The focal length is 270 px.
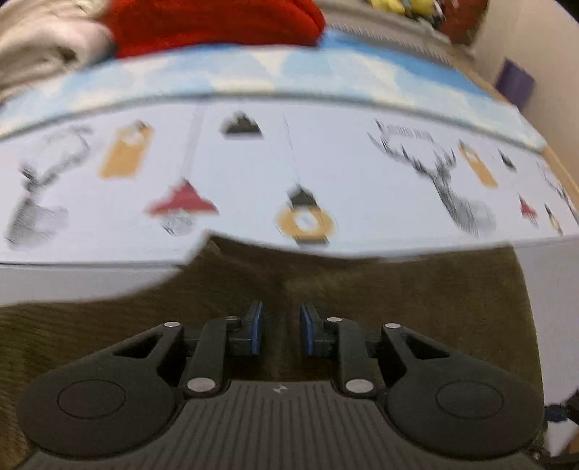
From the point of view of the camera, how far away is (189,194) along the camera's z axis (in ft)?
0.924

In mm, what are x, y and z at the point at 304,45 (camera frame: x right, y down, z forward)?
(58, -523, 574)

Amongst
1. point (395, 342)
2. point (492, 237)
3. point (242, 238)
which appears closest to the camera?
point (395, 342)

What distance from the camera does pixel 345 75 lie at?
534 millimetres

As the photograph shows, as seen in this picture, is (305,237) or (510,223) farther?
(510,223)

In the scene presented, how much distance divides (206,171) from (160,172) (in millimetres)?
59

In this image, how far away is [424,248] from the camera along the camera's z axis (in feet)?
0.904

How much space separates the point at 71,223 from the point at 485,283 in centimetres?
42.4

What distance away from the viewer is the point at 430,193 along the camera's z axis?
33.4cm

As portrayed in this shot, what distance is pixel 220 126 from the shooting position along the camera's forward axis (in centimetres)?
36.4

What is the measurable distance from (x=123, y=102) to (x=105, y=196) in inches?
9.73

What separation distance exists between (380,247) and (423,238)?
6.5 centimetres

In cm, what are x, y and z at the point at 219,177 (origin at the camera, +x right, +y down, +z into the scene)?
(-7.4, -7.5, 30.2)

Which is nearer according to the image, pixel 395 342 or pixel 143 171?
pixel 395 342

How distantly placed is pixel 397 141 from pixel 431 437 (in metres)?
0.447

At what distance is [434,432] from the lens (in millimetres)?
41

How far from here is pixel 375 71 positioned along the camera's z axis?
575 mm

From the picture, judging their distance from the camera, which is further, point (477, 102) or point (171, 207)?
point (477, 102)

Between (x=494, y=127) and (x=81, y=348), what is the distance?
3.156 ft

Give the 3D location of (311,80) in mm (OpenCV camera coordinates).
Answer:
(61, -337, 486)

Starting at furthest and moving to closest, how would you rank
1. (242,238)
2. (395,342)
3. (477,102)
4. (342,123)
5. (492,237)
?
1. (477,102)
2. (342,123)
3. (492,237)
4. (242,238)
5. (395,342)

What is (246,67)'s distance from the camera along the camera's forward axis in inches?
19.58

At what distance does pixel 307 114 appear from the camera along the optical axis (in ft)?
1.338
